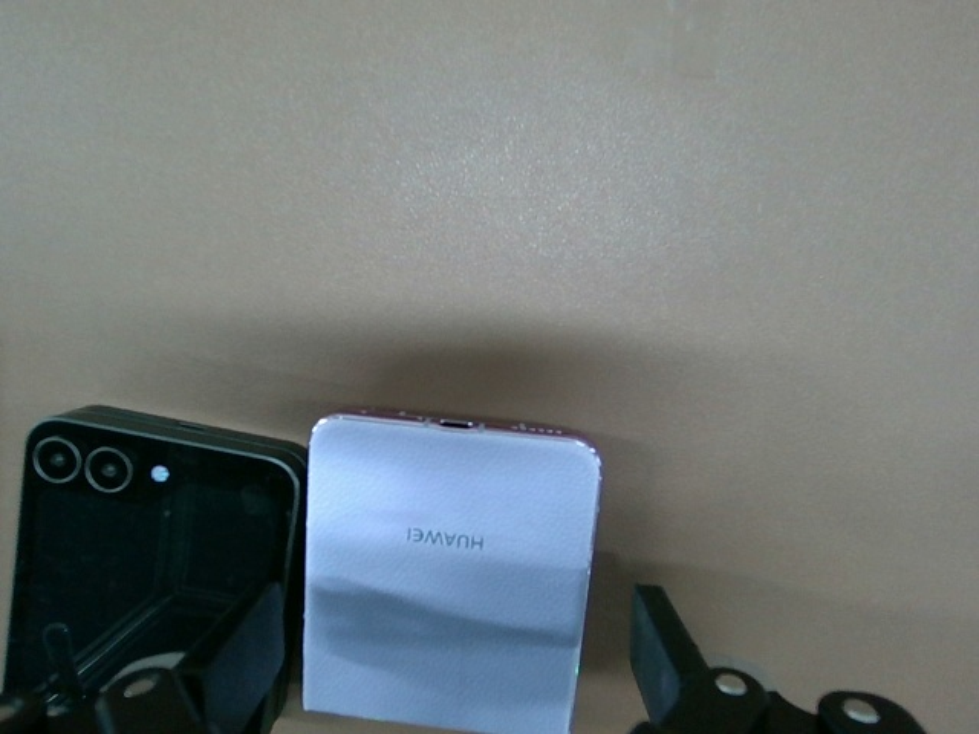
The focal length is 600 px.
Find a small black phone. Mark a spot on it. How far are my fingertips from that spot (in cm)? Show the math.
Where the fingertips would meet: pixel (457, 597), depth ~ 16.4 cm
Small black phone: pixel (161, 526), depth ~ 15.4 cm
Ahead = object depth - fingertip depth = 15.4 - 16.4 = -1.0 cm
Right of the fingertips ~ -7.7 cm
Down from the fingertips ~ -2.2 cm
Distance = sqrt(ahead**2 + right**2 + down**2) = sqrt((-1.0)**2 + (-7.7)**2 + (-2.2)**2) = 8.1 cm
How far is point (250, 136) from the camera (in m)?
0.152
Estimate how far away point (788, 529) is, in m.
0.163
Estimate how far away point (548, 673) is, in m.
0.154
